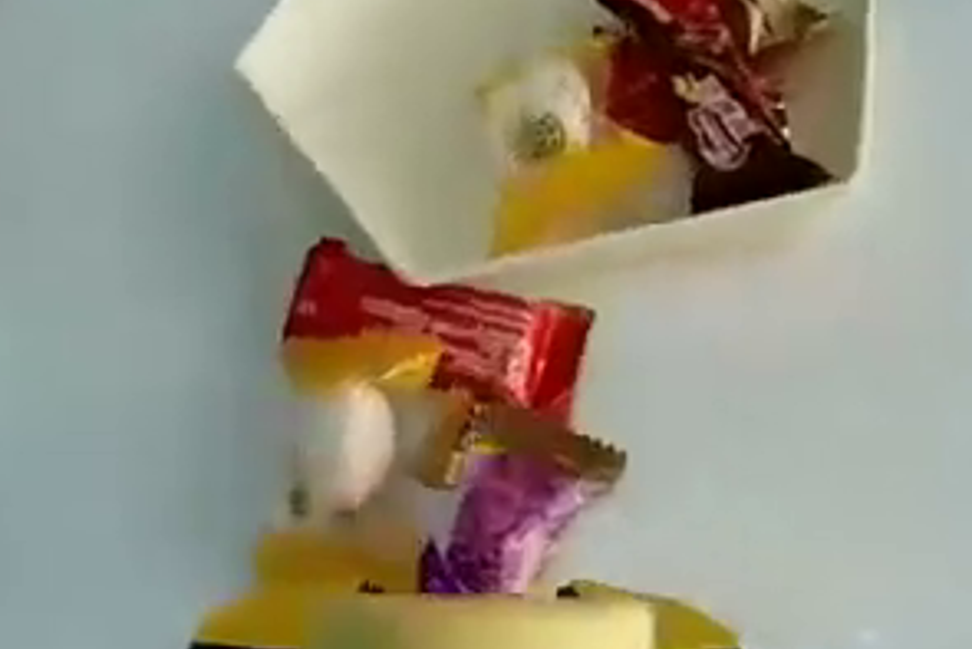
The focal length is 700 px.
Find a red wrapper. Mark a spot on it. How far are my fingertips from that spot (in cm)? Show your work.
Where the fingertips would meet: pixel (522, 554), depth ≈ 12.8 cm
Red wrapper: pixel (515, 350), depth ≈ 16.9 cm
Forward = object depth - fingertip depth = 16.9 - 12.8 = 4.1 cm
Right of the fingertips ≈ 0.1 cm
Down from the fingertips ≈ -3.6 cm
Distance = √(forward² + right² + down²) = √(4.1² + 0.1² + (-3.6)²) = 5.5 cm
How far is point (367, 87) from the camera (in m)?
0.233
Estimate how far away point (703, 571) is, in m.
0.144
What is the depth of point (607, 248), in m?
0.162
